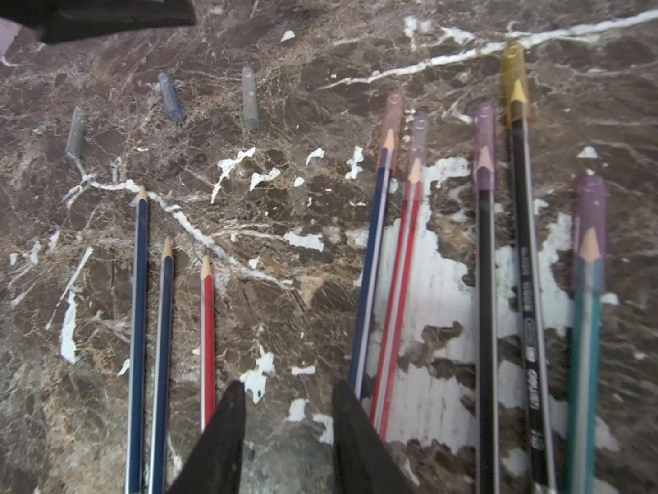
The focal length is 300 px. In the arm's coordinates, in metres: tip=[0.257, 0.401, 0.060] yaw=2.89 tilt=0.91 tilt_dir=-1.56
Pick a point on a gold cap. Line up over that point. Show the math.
Gold cap: at (515, 79)
Spot straight below the gripper: (321, 387)
Gap right in the picture ~ 0.108 m
Gap up in the picture ~ 0.136 m
Picture right, in the arm's axes = (cos(yaw), sin(yaw)) = (cos(2.89), sin(2.89)) = (-0.969, 0.249)
Picture up, in the arm's axes = (-sin(yaw), cos(yaw)) = (-0.249, -0.969)
Move = gap right * picture right + gap up * picture up = 0.108 * (-0.969, 0.249) + 0.136 * (-0.249, -0.969) = (-0.139, -0.105) m
Goal = tip + move = (0.257, 0.401) + (-0.139, -0.105) = (0.118, 0.296) m
Length of the move = sqrt((-0.139)**2 + (-0.105)**2) = 0.174 m
Already lined up (within 0.02 m)? 0.174 >= 0.02, so no
